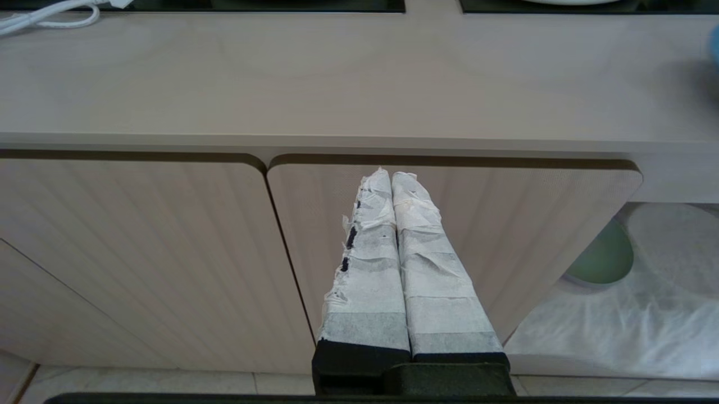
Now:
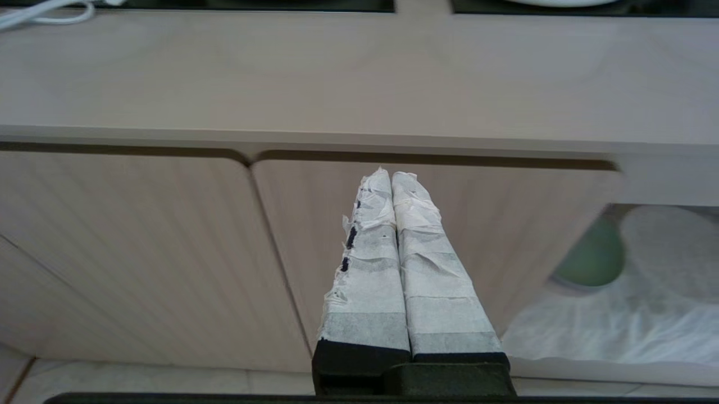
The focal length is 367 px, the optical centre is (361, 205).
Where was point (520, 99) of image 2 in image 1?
[535, 98]
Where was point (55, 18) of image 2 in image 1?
[60, 22]
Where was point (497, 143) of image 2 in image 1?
[514, 143]
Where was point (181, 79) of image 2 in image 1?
[190, 83]
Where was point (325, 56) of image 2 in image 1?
[335, 58]
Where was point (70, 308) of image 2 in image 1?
[76, 315]
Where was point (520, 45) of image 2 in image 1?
[531, 43]
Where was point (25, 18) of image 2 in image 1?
[30, 22]
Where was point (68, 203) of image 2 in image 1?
[76, 210]
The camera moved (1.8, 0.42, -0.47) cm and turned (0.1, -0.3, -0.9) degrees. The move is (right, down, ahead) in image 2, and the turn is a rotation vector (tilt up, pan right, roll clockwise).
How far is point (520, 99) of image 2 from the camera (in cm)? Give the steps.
Match in image 1: (535, 98)
Lens distortion: small
Corrected for the turn = (535, 98) rotated by (-0.1, 0.3, 0.9) degrees = (539, 101)
Disparity in x = 539 - 520 = 19 px
Pixels from centre = 539 - 361 = 178 px
Depth = (focal length * move right - pixels from centre * move ahead) / disparity = (367 * 1.8 - 178 * (-0.47)) / 19 = (660.6 - (-83.66)) / 19 = 744.26 / 19 = 39.2 cm
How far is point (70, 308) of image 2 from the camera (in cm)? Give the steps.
Match in image 1: (76, 315)
Lens distortion: small
Corrected for the turn = (76, 315) rotated by (-0.1, 0.3, 0.9) degrees = (77, 311)
Disparity in x = 77 - 70 = 7 px, too small to triangulate
Depth by eye ~ 74.4 cm
